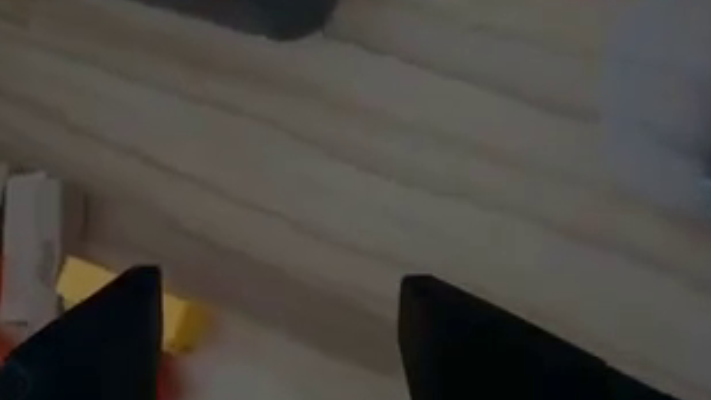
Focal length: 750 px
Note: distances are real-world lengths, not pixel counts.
Operator: how far away is the spot at <95, 378> from the spot at <518, 129>
Robot: Approximately 30.7 centimeters.
Operator: How far do you reckon the spot at <141, 208> is from the spot at <413, 341>?
Robot: Approximately 29.4 centimeters.
Operator: Where along the depth axis is the spot at <111, 97>, counting from the camera?
Robot: Approximately 38.8 centimeters.
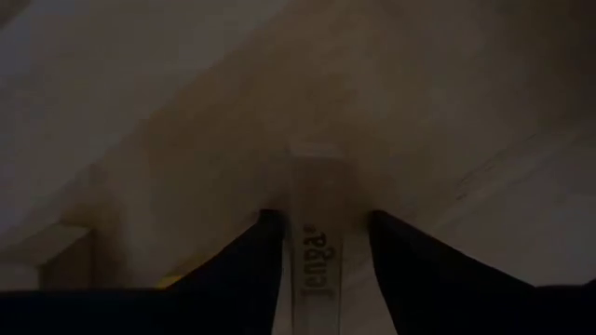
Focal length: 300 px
Operator: how far away is the spot at <72, 122> from the spot at <266, 170>
Robot: Approximately 6.6 centimeters.
Operator: How far do you reckon the spot at <47, 99> is from the spot at <562, 214>?
Robot: Approximately 18.7 centimeters.
Operator: Where along the depth axis is the spot at <266, 170>, counting from the camera?
Robot: Approximately 10.6 centimeters.
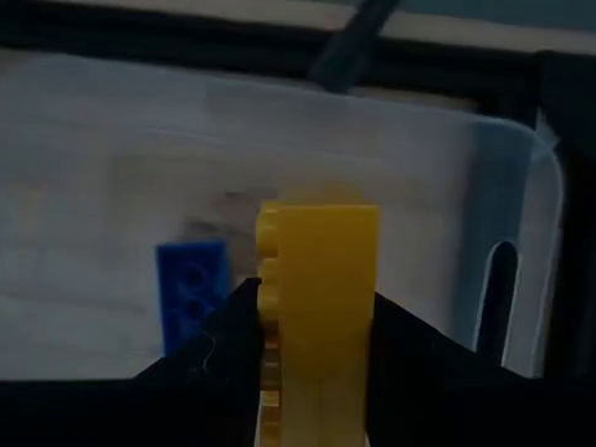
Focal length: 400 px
Operator: how far away is the spot at <169, 299> from the spot at <311, 308>
Robot: Approximately 12.7 centimeters.
Operator: How far do you reckon the spot at <217, 152> is from the spot at <109, 323>?
Robot: Approximately 11.2 centimeters.
Operator: Where along the depth axis is the spot at <217, 152>, counting from the camera?
Robot: Approximately 21.5 centimeters.
